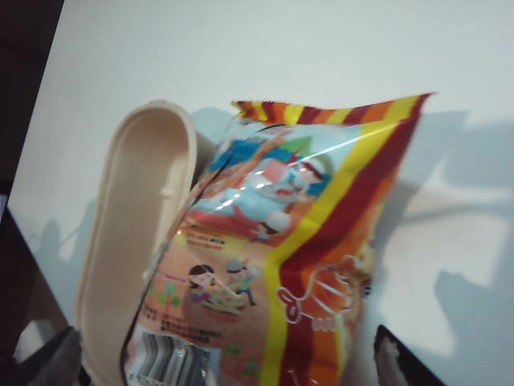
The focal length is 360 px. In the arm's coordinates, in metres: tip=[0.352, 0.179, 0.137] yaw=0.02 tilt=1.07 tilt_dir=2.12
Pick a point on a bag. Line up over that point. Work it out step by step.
Bag: pixel (297, 257)
Spot straight below the gripper: (348, 329)
Offset right in the image ~ -0.005 m
Offset up in the image ~ 0.024 m
Image right, in the arm's axes = (cos(yaw), sin(yaw)) = (cos(0.02), sin(0.02)) = (1.000, 0.020)
Image up, in the arm's axes = (-sin(yaw), cos(yaw)) = (-0.020, 1.000)
Move = offset right * image right + offset up * image up = -0.005 * (1.000, 0.020) + 0.024 * (-0.020, 1.000) = (-0.005, 0.024) m
Goal = tip + move = (0.352, 0.179) + (-0.005, 0.024) = (0.347, 0.203) m
Distance to move = sqrt((-0.005)**2 + 0.024**2) = 0.025 m
Lined up to begin with (within 0.02 m)? 0.025 >= 0.02, so no
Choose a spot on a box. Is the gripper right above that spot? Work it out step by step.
Box: pixel (132, 242)
Spot straight below the gripper: (348, 329)
Offset right in the image ~ -0.194 m
Offset up in the image ~ 0.053 m
Image right, in the arm's axes = (cos(yaw), sin(yaw)) = (cos(0.02), sin(0.02)) = (1.000, 0.020)
Image up, in the arm's axes = (-sin(yaw), cos(yaw)) = (-0.020, 1.000)
Move = offset right * image right + offset up * image up = -0.194 * (1.000, 0.020) + 0.053 * (-0.020, 1.000) = (-0.195, 0.049) m
Goal = tip + move = (0.352, 0.179) + (-0.195, 0.049) = (0.157, 0.228) m
Distance to move = sqrt((-0.195)**2 + 0.049**2) = 0.201 m
Lined up (within 0.02 m)? 0.201 >= 0.02, so no
